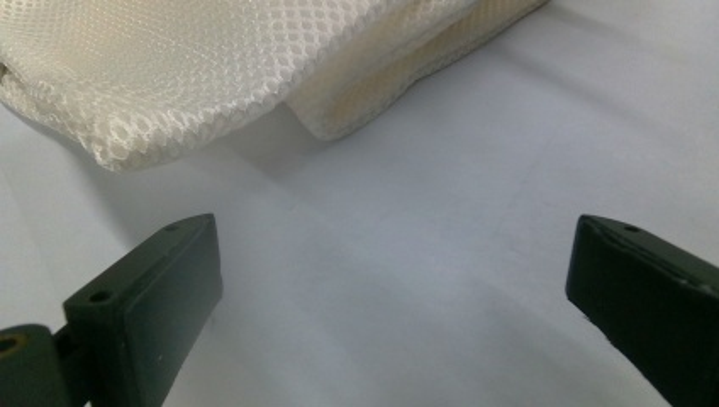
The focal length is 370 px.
The scene depth at the surface at column 356, row 358 is 111 millimetres.
The depth of the surface at column 575, row 323 is 113 millimetres.
By my estimate, the surface at column 82, row 239 is 137 millimetres from the camera.
The surface at column 472, row 285 has a depth from the camera of 120 millimetres.
From where the picture was taken, the surface at column 373, row 177 is about 143 millimetres away.
Between the surface at column 228, row 272 and the surface at column 440, row 119, the one lying at greater depth is the surface at column 440, row 119.
